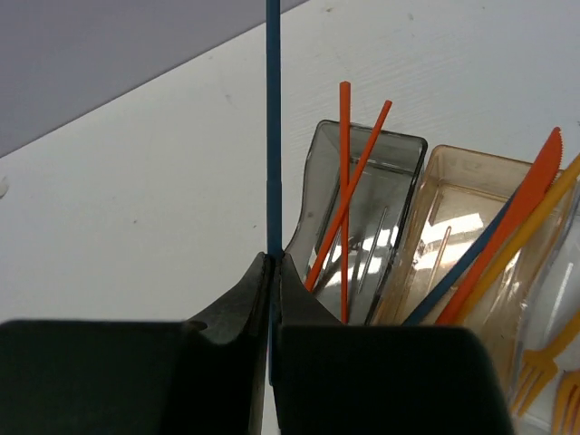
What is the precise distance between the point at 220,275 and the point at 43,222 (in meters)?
0.287

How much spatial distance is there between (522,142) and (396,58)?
0.126m

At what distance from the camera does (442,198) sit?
0.281m

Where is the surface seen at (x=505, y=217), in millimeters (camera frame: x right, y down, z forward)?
(129, -4, 211)

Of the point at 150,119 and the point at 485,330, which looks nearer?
the point at 485,330

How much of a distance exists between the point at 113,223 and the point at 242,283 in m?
0.359

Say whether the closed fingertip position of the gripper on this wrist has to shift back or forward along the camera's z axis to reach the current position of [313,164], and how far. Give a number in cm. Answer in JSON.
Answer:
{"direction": "forward", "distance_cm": 12.0}

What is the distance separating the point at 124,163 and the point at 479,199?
37.7cm

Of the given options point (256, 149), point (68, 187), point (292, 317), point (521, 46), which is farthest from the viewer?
point (68, 187)

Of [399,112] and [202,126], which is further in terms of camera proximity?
[202,126]

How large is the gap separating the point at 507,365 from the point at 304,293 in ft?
0.646

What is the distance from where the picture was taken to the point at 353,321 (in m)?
0.287

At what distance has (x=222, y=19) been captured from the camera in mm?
365

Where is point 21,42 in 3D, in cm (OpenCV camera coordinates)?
(-26.4, -17.8, 34.5)

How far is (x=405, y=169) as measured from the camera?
11.44 inches

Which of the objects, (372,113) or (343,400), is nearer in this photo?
(343,400)

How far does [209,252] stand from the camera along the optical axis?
0.355 m

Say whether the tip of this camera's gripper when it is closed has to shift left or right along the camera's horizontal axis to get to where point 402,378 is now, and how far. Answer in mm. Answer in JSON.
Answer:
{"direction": "right", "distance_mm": 16}

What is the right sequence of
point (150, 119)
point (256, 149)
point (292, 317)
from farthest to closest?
point (150, 119) → point (256, 149) → point (292, 317)

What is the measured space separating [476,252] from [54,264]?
469 mm

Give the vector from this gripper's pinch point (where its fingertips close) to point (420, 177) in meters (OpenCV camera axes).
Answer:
(0.091, -0.046, 0.082)

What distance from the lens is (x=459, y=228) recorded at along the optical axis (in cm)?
27.3

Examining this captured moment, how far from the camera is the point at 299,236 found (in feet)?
0.964

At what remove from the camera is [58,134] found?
18.72 inches

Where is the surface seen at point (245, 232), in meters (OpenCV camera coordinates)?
(-0.043, 0.009, 0.343)

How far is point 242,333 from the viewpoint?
70mm

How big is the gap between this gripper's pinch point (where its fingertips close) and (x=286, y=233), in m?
0.178
